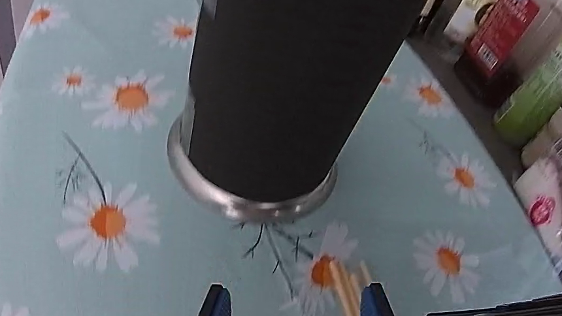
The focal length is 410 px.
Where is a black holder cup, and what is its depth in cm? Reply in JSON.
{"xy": [297, 40], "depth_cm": 15.7}
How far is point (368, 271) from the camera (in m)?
0.254
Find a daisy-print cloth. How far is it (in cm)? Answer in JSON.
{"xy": [91, 252], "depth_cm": 20.4}
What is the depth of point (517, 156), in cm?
39.9
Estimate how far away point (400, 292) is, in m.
0.252
